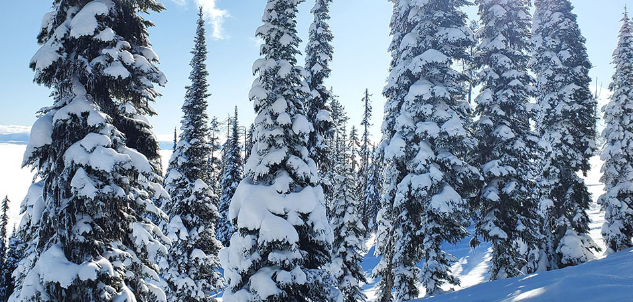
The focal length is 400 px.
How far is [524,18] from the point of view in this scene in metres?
21.8

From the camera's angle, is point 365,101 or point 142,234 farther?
point 365,101

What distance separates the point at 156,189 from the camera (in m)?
11.3

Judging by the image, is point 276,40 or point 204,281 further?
point 204,281

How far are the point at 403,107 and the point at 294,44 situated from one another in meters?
7.11

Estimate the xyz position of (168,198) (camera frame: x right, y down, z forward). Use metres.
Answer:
(-4.43, 1.43, 11.54)

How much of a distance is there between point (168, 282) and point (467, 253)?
108 ft

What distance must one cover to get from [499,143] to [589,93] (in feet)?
21.3

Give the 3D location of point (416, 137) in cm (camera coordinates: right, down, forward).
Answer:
(429, -57, 1833)

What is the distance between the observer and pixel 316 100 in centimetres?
2098

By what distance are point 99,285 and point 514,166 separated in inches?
742

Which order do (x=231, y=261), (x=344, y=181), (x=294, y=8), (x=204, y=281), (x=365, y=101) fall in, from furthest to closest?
(x=365, y=101) → (x=344, y=181) → (x=204, y=281) → (x=294, y=8) → (x=231, y=261)

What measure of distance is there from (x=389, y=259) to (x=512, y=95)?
10164 millimetres

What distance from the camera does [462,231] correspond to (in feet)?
61.3

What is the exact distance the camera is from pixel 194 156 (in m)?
25.0

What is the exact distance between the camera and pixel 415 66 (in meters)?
18.0

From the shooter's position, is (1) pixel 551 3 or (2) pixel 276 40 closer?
(2) pixel 276 40

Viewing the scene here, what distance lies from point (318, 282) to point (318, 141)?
30.9 ft

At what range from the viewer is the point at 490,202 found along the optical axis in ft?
67.7

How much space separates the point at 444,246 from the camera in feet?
162

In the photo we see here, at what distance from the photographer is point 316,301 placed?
11731mm

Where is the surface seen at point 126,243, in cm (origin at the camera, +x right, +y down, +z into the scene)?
(-529, 257, 1062)

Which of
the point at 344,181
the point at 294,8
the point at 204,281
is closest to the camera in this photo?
the point at 294,8
